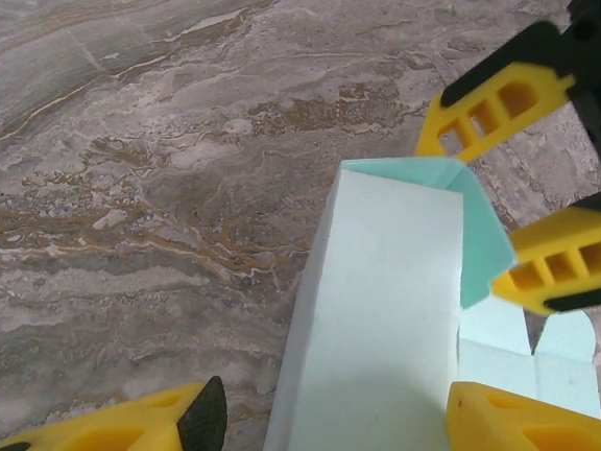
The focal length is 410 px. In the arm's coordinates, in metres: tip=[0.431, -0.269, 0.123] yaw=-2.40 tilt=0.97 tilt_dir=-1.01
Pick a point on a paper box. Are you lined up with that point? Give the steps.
Paper box: pixel (375, 334)
Spot straight below the gripper: (333, 405)
Gap right in the image ~ 0.010 m
Gap up in the image ~ 0.017 m
Image right, in the arm's axes = (cos(yaw), sin(yaw)) = (cos(-2.40), sin(-2.40)) = (-0.737, -0.675)
Image up, in the arm's axes = (-sin(yaw), cos(yaw)) = (0.675, -0.737)
Move = gap right * image right + gap up * image up = 0.010 * (-0.737, -0.675) + 0.017 * (0.675, -0.737) = (0.004, -0.019) m
Target = tip + move = (0.431, -0.269) + (0.004, -0.019) = (0.435, -0.288) m
Distance to move = sqrt(0.004**2 + (-0.019)**2) = 0.019 m
Lined up (within 0.02 m)? 0.019 < 0.02, so yes
